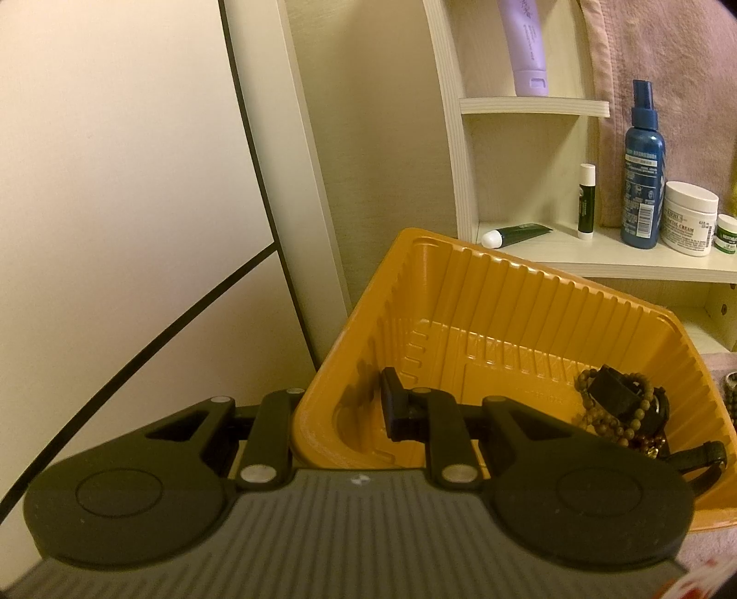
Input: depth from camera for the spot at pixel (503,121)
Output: 320mm
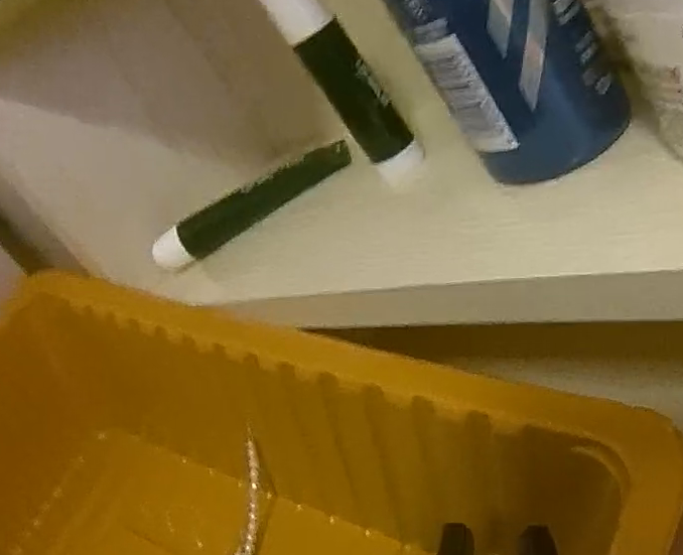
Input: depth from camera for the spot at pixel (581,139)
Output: 130mm
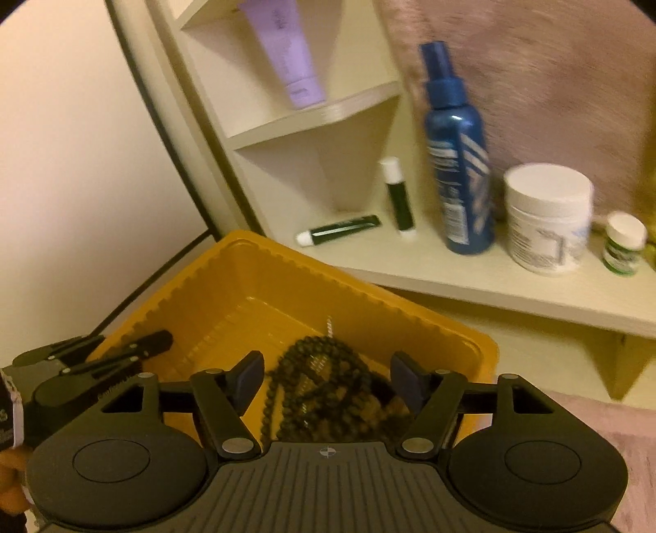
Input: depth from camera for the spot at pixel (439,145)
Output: 132mm
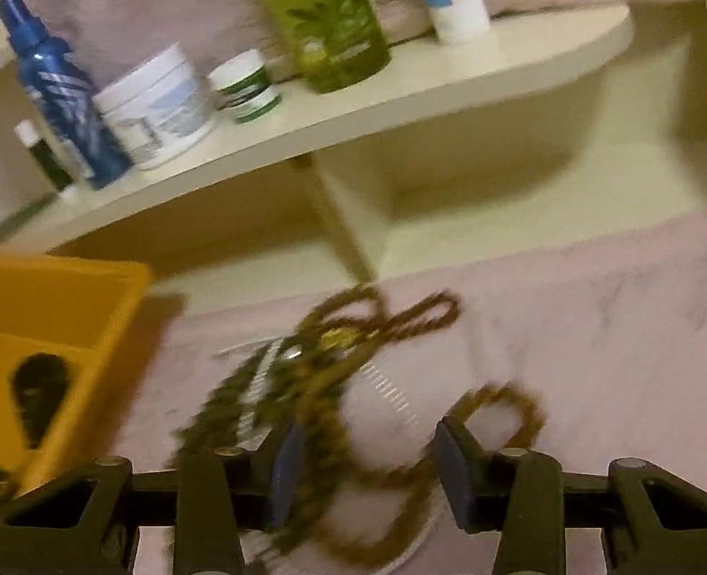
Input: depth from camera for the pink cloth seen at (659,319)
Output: 170mm
